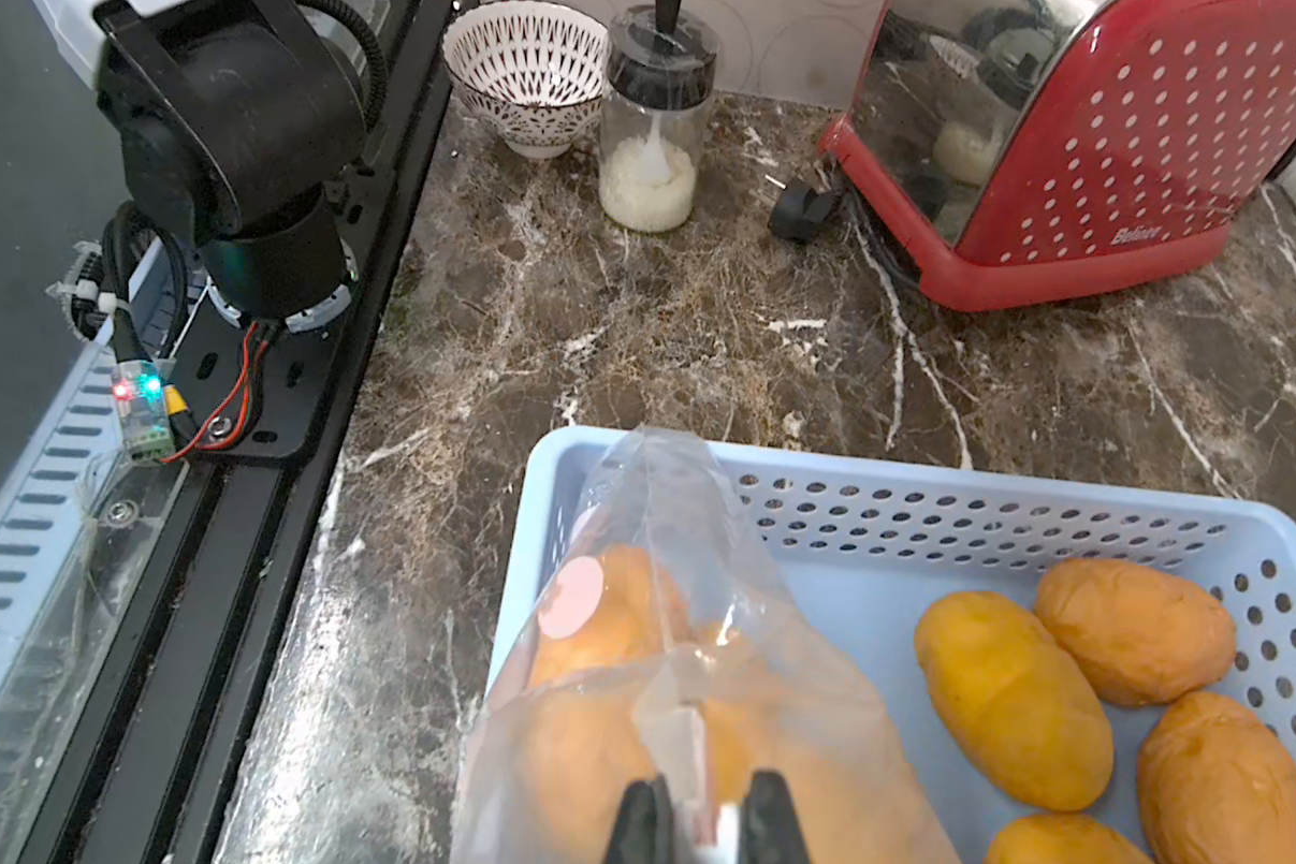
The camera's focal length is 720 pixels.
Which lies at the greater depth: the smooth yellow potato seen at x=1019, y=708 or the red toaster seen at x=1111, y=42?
The red toaster.
